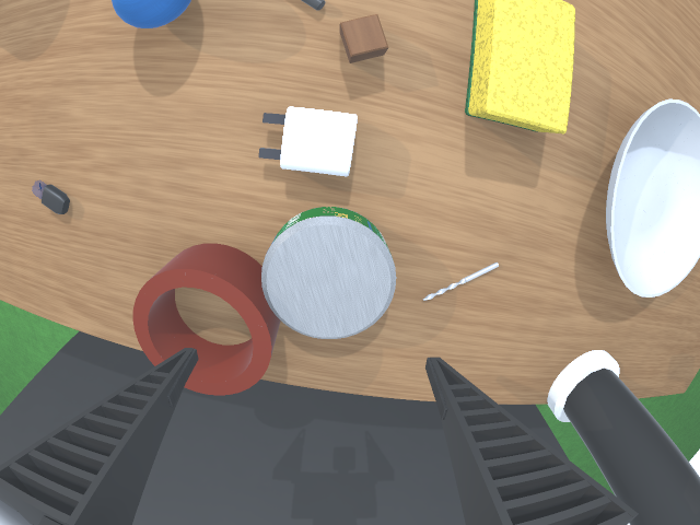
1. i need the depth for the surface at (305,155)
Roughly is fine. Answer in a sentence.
From the viewpoint of this photo, the surface at (305,155) is 0.19 m away.
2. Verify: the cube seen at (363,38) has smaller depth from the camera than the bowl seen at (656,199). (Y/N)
Y.
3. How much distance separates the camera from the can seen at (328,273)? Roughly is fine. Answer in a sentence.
From where the picture was taken, the can seen at (328,273) is about 0.21 m away.
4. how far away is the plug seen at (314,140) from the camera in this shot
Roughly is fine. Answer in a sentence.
The plug seen at (314,140) appears at a camera distance of 0.19 m.
